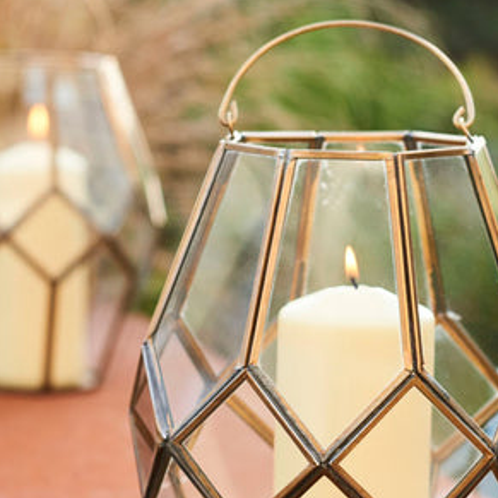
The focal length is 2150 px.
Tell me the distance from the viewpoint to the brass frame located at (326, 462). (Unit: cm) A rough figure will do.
91 cm, roughly.
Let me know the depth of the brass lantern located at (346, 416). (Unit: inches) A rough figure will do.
About 36 in from the camera.
